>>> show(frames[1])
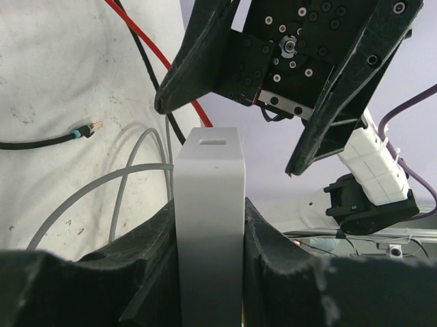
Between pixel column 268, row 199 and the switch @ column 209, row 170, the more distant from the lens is pixel column 268, row 199.
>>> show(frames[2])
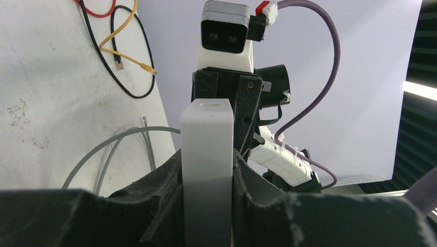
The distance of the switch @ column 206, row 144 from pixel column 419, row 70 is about 2857 mm.
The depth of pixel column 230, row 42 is 209 mm.
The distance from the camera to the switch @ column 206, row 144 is 92 mm.
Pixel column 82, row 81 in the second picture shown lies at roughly 402 mm from the camera.
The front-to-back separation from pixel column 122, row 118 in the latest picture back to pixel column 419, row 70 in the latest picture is 1595 mm.
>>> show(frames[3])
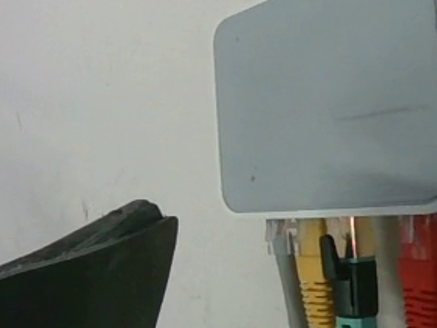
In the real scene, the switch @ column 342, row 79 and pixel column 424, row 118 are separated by 31 mm, point to point.
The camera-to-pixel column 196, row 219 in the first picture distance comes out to 95 mm.
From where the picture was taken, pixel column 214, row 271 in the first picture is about 102 mm away.
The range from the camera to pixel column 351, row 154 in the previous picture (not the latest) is 954 mm.
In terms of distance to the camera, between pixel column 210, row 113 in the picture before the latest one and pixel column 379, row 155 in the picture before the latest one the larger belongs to pixel column 379, row 155 in the picture before the latest one.
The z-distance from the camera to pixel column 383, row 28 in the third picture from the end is 164 mm.
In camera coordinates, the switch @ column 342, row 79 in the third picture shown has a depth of 174 mm.
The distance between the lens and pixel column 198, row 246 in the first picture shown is 98 mm.
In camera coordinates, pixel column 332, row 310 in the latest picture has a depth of 196 mm.
